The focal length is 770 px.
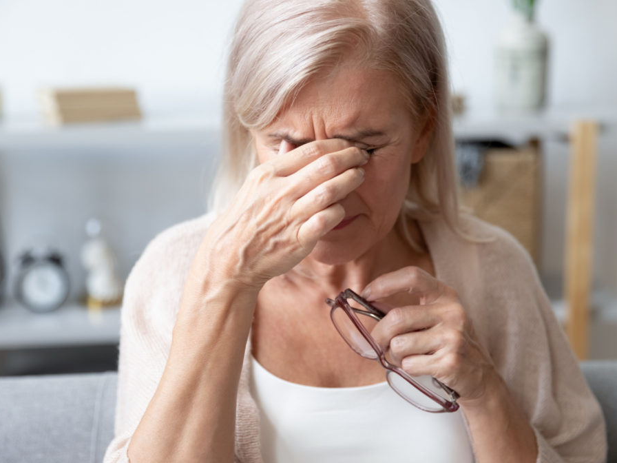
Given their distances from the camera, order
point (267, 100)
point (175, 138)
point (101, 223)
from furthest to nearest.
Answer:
point (101, 223) > point (175, 138) > point (267, 100)

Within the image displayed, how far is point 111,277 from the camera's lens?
2.44 m

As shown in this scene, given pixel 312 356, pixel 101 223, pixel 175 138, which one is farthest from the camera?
pixel 101 223

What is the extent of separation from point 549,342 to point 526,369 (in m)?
0.08

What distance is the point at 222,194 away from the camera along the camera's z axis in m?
1.31

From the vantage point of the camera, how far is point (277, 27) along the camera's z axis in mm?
1048

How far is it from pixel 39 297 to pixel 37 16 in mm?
887

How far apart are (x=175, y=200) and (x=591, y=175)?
4.35ft

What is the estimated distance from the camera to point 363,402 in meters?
1.18

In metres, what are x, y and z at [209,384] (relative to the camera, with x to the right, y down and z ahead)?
(-0.13, 0.21, 1.04)

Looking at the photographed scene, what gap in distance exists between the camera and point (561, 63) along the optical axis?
253 centimetres

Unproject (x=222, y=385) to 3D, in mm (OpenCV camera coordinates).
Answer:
(-117, 208, 1039)

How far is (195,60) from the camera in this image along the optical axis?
8.20 ft

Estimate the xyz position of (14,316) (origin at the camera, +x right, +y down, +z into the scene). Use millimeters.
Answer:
(-907, 262, 2380)

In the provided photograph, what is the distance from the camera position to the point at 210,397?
1.04 meters

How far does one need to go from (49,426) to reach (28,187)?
4.42 ft

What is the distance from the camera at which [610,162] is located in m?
2.59

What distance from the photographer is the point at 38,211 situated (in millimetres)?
2587

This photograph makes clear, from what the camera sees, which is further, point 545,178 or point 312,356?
point 545,178

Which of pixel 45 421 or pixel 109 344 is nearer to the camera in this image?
pixel 45 421

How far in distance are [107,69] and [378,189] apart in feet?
5.44

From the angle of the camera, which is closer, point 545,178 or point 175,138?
point 175,138

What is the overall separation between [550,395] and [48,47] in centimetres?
191
